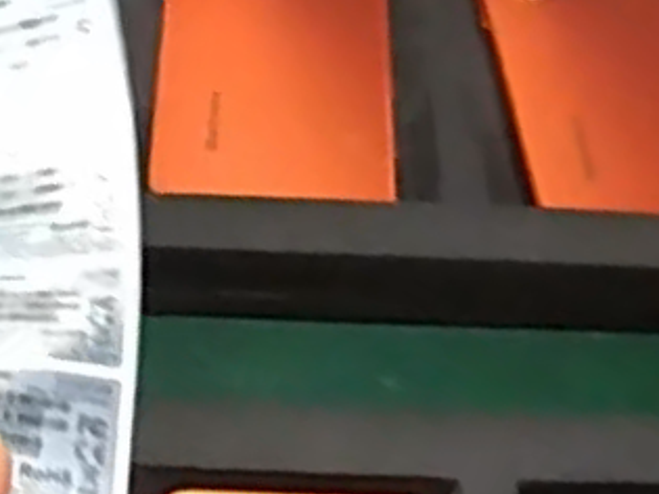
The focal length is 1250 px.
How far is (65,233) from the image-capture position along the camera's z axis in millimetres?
276

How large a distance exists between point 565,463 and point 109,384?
14.5 cm

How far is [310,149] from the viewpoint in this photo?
15.88 inches

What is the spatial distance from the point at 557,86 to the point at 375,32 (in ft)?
0.208

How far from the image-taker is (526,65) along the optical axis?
0.439 meters

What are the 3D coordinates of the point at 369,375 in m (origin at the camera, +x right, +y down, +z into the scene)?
(0.011, 0.039, 0.387)

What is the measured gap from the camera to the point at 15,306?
256 mm

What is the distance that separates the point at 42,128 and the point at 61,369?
71mm

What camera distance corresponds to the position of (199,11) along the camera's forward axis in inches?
16.99

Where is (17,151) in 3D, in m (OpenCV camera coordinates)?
(-0.073, -0.023, 0.287)

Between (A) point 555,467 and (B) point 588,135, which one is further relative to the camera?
(B) point 588,135

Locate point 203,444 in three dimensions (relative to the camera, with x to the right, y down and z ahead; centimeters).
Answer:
(-3.3, 5.2, 32.4)

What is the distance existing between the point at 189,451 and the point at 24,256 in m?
0.078

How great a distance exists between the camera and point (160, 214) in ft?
1.194

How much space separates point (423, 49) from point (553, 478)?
0.538ft

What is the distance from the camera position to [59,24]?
0.289 metres

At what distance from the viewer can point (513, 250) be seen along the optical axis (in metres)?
0.377

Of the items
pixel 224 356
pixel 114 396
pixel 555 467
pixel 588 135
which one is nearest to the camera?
pixel 114 396

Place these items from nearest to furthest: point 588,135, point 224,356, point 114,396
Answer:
point 114,396
point 224,356
point 588,135

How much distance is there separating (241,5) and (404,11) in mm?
59

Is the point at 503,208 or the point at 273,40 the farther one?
the point at 273,40

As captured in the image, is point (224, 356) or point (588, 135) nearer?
point (224, 356)

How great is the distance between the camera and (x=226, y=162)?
395mm
